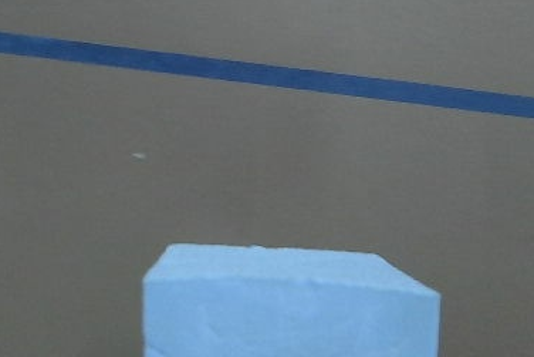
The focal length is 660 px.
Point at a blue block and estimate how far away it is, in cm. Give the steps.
Pixel: (271, 343)
Edge pixels: (145, 340), (436, 340)
Span in the image = 436 - 145 = 291 px
Actual span ≈ 6.2 cm
Depth = focal length * actual span / span in the image = 660 * 6.2 / 291 = 14.1 cm
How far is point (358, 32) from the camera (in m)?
0.316
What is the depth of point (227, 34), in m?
0.313
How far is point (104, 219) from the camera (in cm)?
30.1
